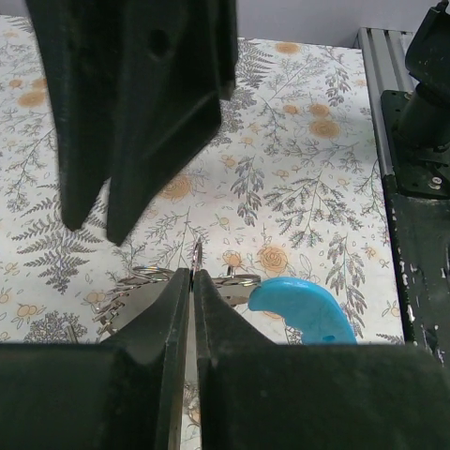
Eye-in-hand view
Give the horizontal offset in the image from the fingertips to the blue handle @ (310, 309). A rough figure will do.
Best guess: 59 millimeters to the right.
